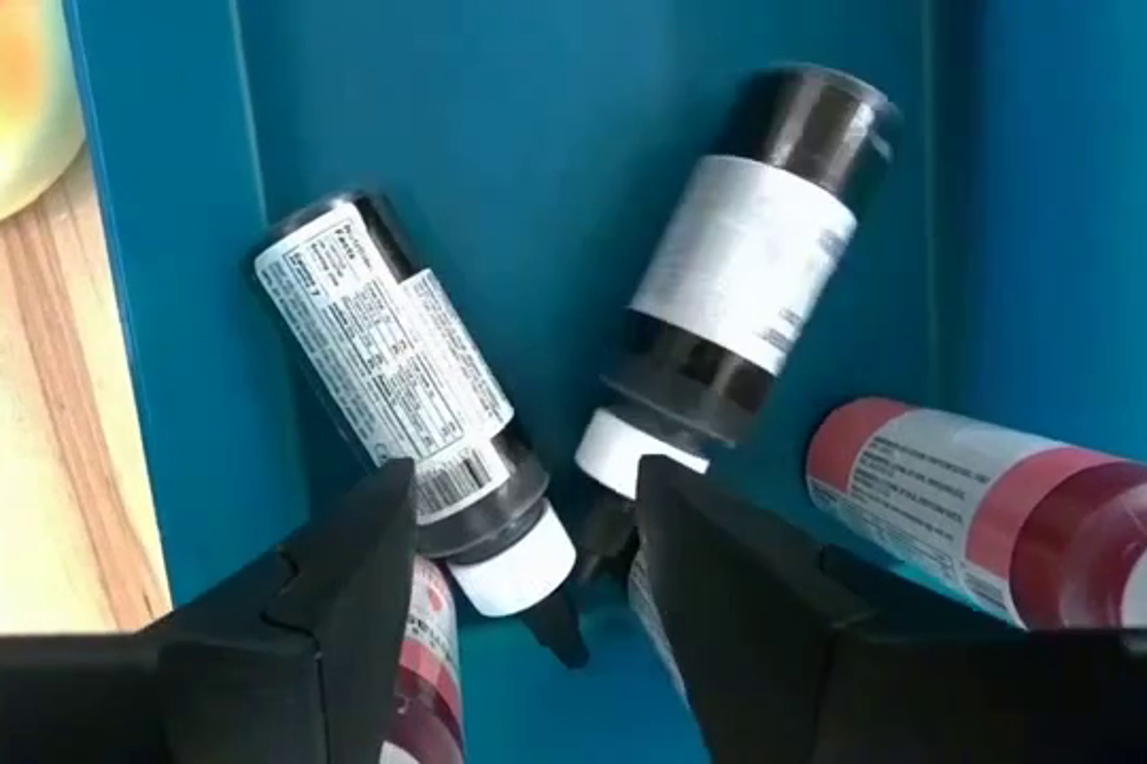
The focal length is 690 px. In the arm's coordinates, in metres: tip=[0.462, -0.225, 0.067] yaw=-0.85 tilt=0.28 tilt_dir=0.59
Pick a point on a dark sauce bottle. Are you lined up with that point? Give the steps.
Dark sauce bottle: pixel (417, 408)
Spot straight below the gripper: (517, 450)
Offset right in the picture ≈ -0.021 m
Offset up in the picture ≈ 0.011 m
Picture right, in the arm's axes = (cos(yaw), sin(yaw)) = (cos(-0.85), sin(-0.85)) = (0.660, -0.751)
Picture up, in the arm's axes = (-sin(yaw), cos(yaw)) = (0.751, 0.660)
Move = offset right × picture right + offset up × picture up = -0.021 × (0.660, -0.751) + 0.011 × (0.751, 0.660) = (-0.006, 0.023) m
New position = tip + move = (0.462, -0.225) + (-0.006, 0.023) = (0.456, -0.202) m
Distance to move = √((-0.006)² + 0.023²) = 0.024 m
Lined up (within 0.02 m)? 0.024 ≥ 0.02, so no
